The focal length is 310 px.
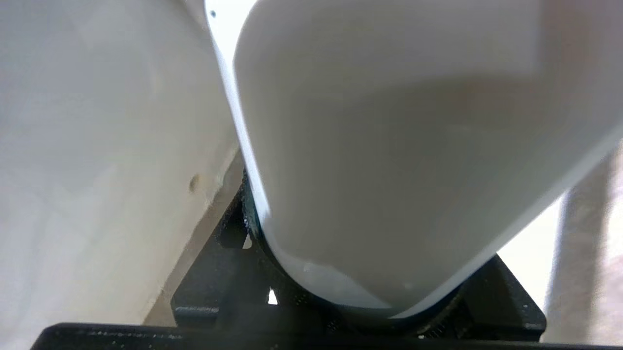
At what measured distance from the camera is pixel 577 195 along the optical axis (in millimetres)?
304

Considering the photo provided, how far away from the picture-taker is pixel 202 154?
9.75 inches

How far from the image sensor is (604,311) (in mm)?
238

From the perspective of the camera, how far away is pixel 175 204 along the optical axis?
0.244 meters

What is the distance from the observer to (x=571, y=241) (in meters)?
0.288

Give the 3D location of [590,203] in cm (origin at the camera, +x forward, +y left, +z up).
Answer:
(29.2, -26.3, -2.7)

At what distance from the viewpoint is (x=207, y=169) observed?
0.839 feet

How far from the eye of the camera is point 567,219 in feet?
0.971

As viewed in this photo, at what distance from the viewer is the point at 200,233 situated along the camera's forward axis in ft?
0.895

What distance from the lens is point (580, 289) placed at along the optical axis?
0.265 metres

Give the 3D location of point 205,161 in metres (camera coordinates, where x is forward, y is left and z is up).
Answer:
(0.251, 0.086, 0.011)

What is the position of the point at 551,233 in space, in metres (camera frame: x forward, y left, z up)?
(0.292, -0.225, -0.055)
